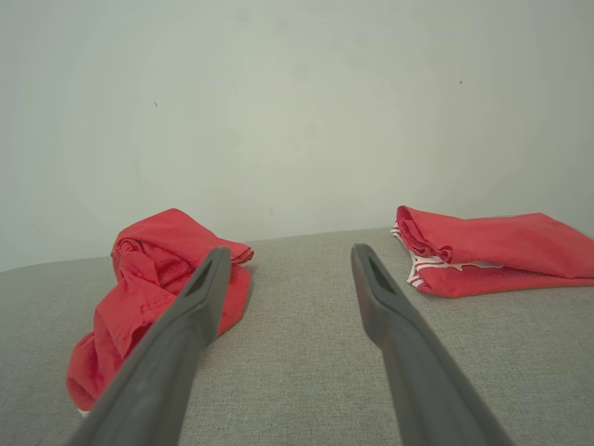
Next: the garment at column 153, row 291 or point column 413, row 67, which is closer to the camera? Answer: garment at column 153, row 291
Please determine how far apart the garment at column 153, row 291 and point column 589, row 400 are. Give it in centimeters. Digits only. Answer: 33.2
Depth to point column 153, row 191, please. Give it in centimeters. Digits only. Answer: 66.8
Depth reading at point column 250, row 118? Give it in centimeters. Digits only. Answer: 60.0
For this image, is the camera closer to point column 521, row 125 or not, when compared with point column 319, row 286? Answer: No
